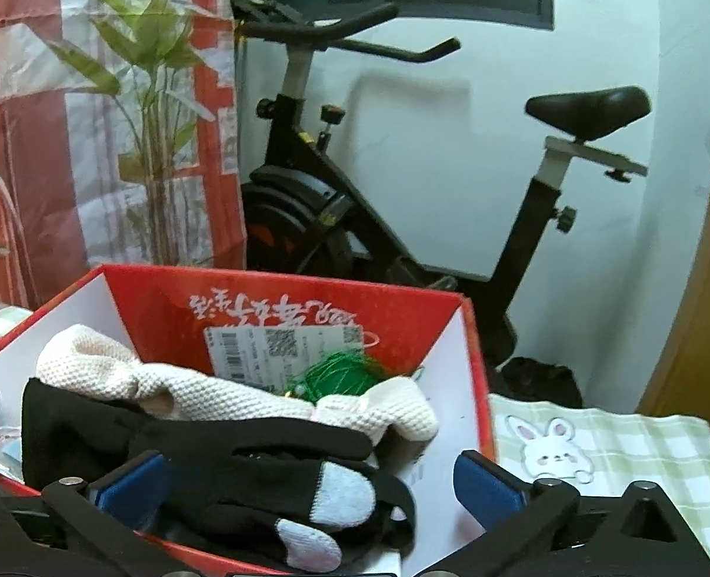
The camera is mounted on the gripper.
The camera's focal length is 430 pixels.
Now find how far the red cardboard box near (x=285, y=292) is from point (x=519, y=339). In inches, please. Roughly is fine. Say it as you would aloud.
forty inches
How far from the camera would you say the red cardboard box near (x=285, y=292) is, in inches? Roughly is fine. Say it as you would aloud.
thirteen inches
How far from the camera would you say the checked tablecloth near (x=626, y=457) is, in inches? Roughly is fine. Say it as you would aloud.
thirteen inches
What's the depth of the cream knit cloth near (x=226, y=392) in this frame, in inches? Roughly is fine. Say it as you would aloud.
nine inches
What's the depth of the black glove near (x=226, y=468) in this frame, in inches? Roughly is fine. Say it as you would aloud.
seven inches
distance from camera to point (x=193, y=146), in inches? Roughly is fine. Say it as you would aloud.
thirty-two inches
